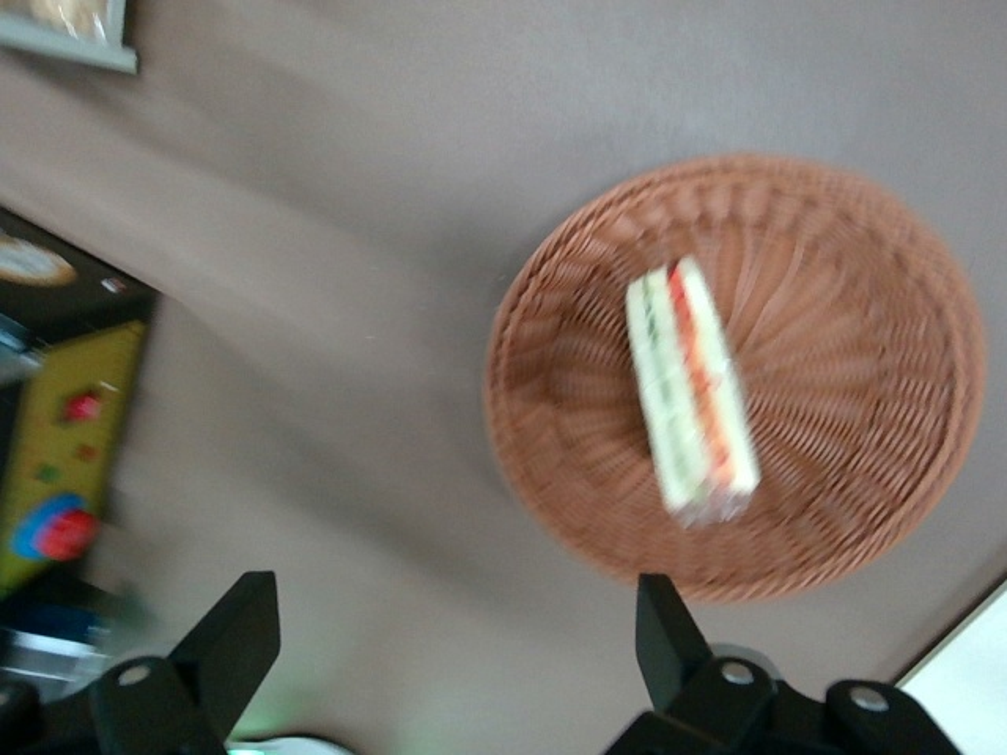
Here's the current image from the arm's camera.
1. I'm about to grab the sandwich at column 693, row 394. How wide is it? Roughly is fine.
Best guess: 2 inches.
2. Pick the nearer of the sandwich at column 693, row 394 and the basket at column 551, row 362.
The sandwich is closer to the camera.
